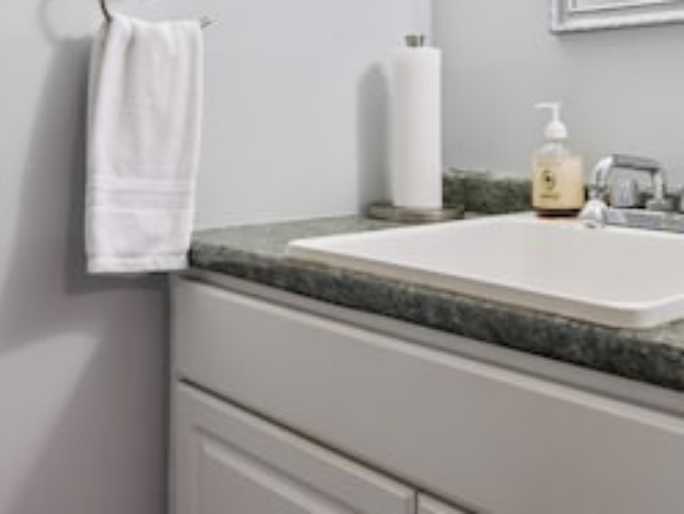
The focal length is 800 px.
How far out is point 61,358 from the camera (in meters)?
1.12

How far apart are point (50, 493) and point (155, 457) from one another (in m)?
0.17

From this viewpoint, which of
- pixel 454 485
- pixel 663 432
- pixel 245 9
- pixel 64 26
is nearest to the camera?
pixel 663 432

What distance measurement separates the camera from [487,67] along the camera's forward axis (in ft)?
4.91

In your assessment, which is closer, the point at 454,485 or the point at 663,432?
the point at 663,432

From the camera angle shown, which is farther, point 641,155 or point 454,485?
point 641,155

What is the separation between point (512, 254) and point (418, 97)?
30 centimetres

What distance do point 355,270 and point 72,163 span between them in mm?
445

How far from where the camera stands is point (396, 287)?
877 mm

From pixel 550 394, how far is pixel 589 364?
53mm

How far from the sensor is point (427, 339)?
0.88 meters

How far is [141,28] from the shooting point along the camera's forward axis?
103 cm

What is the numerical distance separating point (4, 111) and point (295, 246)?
0.43 m

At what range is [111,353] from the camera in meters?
1.18

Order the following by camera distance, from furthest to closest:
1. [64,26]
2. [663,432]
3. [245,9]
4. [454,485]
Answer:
1. [245,9]
2. [64,26]
3. [454,485]
4. [663,432]

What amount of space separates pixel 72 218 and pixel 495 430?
0.63m

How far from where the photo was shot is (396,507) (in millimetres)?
917

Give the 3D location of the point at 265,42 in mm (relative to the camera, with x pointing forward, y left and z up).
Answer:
(1275, 129, 356)

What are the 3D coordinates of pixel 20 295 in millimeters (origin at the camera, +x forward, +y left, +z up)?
(1061, 444, -52)

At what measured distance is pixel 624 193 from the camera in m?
1.26

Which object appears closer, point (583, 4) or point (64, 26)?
point (64, 26)

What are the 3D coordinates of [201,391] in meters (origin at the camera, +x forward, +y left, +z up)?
(1.17, 0.21, -0.19)

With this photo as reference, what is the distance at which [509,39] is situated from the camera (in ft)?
4.79
